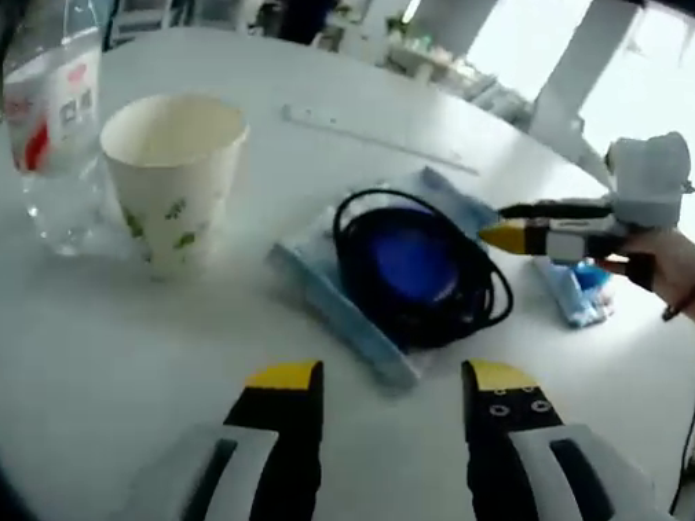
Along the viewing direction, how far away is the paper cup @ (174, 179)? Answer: 9.0 cm
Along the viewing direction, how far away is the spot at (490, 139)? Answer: 59.5 cm
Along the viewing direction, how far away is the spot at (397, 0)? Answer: 361.5 cm
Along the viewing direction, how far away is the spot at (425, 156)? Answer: 35.6 cm
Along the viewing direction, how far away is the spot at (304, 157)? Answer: 25.9 cm
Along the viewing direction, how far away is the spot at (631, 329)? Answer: 25.8 cm
